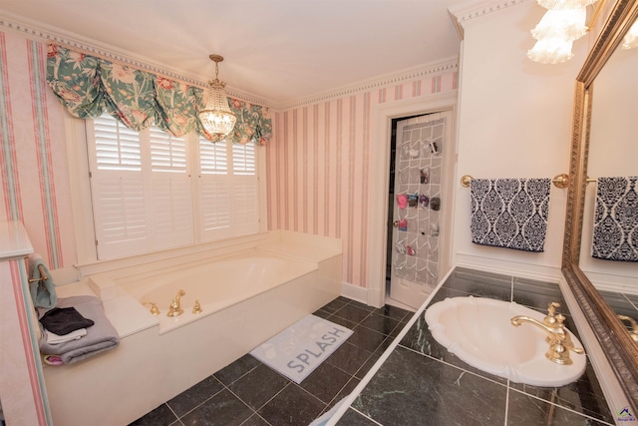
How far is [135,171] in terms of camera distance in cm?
222

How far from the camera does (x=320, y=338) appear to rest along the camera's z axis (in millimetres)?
2283

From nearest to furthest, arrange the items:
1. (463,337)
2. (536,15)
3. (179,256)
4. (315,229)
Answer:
1. (463,337)
2. (536,15)
3. (179,256)
4. (315,229)

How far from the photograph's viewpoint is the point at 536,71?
135 cm

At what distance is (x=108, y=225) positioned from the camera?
6.92 feet

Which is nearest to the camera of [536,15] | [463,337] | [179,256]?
[463,337]

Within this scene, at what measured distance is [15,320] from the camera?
0.99 m

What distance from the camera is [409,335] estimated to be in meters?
0.91

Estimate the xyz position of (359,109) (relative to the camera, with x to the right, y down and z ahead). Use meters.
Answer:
(0.44, -1.14, 2.79)

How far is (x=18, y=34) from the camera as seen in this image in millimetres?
1689

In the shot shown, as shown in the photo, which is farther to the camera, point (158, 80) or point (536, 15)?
point (158, 80)

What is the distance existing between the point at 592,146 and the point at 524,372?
94 centimetres

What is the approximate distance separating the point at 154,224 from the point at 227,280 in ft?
3.13

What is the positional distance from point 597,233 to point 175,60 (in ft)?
9.84

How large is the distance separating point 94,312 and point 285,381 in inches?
50.9

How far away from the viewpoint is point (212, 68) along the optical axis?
2412 millimetres

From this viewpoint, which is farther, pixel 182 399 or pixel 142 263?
pixel 142 263

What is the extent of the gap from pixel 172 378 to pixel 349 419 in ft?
5.20

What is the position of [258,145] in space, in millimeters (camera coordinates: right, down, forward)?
(-785, -883, 3307)

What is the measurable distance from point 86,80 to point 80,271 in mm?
1479

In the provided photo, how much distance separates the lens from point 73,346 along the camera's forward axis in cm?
125

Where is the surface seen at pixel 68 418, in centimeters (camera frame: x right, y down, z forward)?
(-128, 105, 130)
